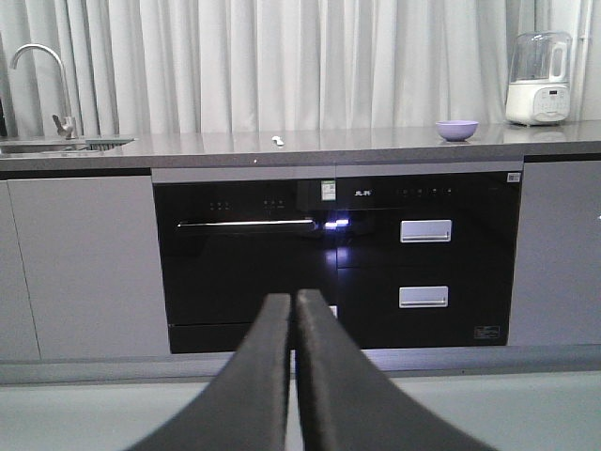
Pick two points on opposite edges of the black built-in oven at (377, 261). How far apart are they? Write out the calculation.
Actual size ≈ 115.4 cm
Edge pixels: (162, 266), (513, 258)
Size in the image = √((513 - 162)² + (266 - 258)²) = 351 px
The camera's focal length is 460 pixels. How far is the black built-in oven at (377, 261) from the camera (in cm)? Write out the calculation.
Distance from the camera = focal length × actual size / size in the image = 460 × 115.4 / 351 = 151.2 cm
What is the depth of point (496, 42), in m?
1.957
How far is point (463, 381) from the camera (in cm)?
161.9
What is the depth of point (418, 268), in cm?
155.2
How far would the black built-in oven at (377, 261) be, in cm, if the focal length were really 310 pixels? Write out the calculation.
Distance from the camera = focal length × actual size / size in the image = 310 × 115.4 / 351 = 101.9 cm
